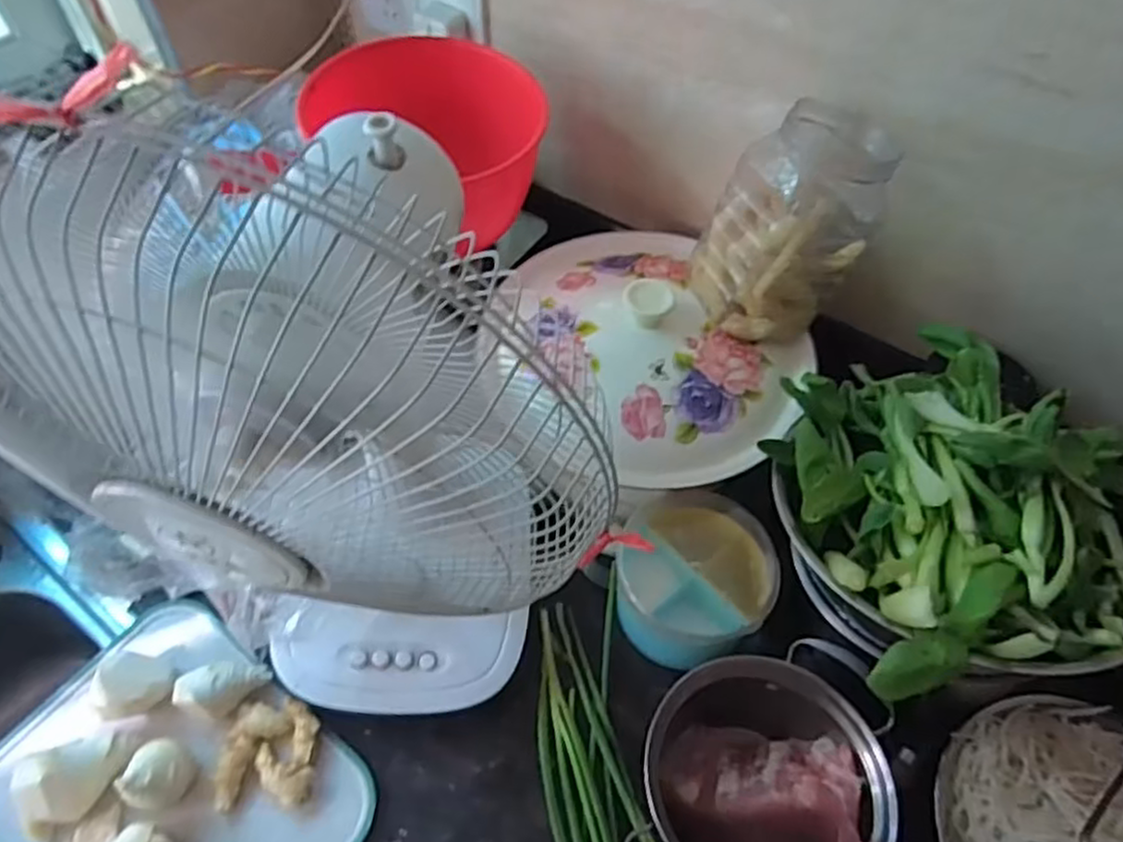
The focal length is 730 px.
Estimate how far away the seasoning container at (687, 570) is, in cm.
59.0
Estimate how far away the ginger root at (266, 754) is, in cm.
55.9
